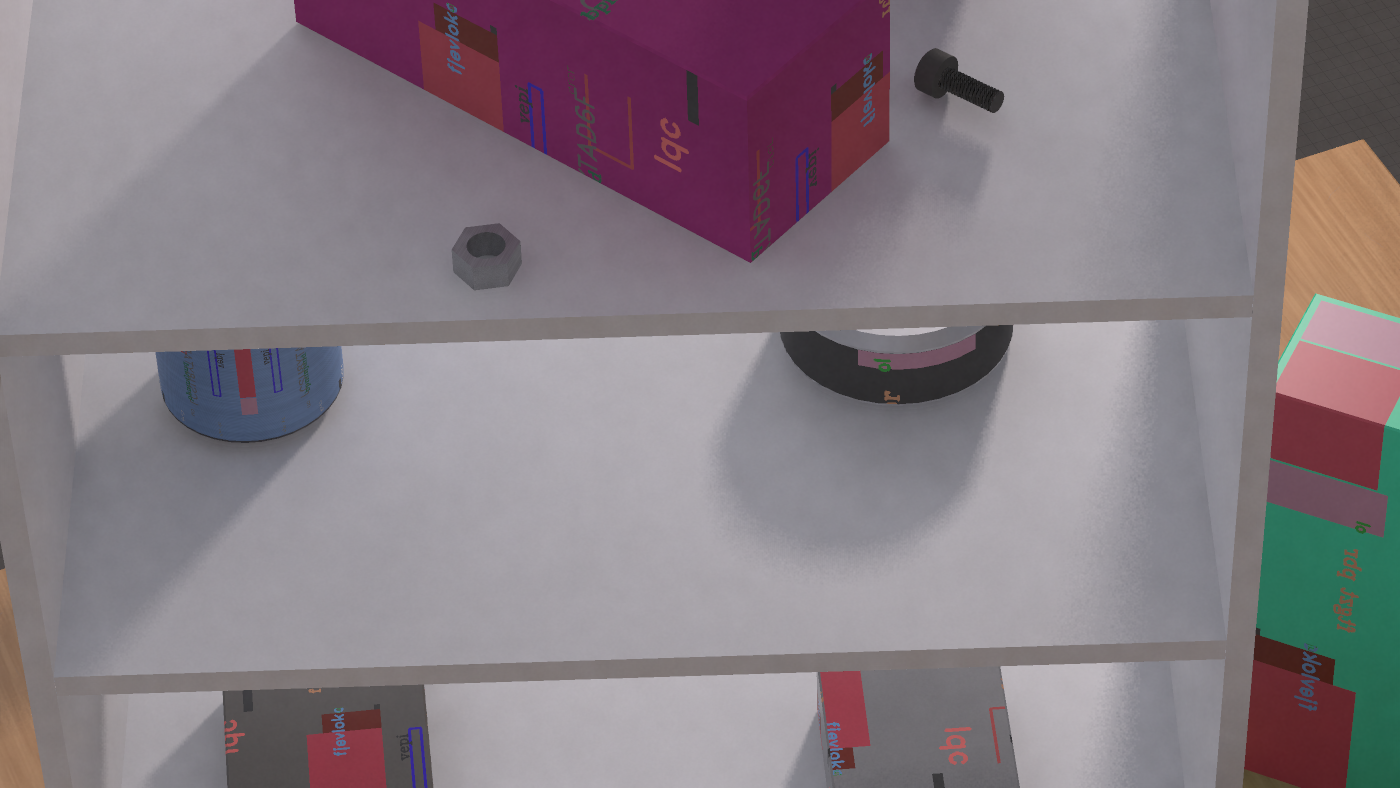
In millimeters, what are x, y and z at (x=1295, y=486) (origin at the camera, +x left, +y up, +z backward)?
(-236, -37, -1931)

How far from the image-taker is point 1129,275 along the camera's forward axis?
1554mm

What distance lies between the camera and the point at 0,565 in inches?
118.29

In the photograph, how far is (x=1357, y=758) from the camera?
2023mm

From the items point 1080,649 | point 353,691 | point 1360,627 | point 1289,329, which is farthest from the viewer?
point 1289,329

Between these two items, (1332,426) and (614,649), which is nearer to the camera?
(614,649)

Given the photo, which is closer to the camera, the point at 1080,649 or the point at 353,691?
the point at 1080,649

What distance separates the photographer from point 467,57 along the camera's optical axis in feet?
5.24

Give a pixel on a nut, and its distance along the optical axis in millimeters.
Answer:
(485,245), 1565 millimeters

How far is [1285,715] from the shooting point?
2.02 meters

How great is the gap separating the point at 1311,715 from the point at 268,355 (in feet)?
1.74

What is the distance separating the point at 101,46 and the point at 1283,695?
627 millimetres

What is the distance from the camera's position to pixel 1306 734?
6.649ft

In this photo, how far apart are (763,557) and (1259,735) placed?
41.5 centimetres

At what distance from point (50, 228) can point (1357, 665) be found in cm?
64.7

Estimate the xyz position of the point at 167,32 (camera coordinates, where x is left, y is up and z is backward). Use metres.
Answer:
(0.180, 0.122, -1.650)

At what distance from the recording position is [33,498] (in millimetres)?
1626

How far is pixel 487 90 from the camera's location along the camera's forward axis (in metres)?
1.60
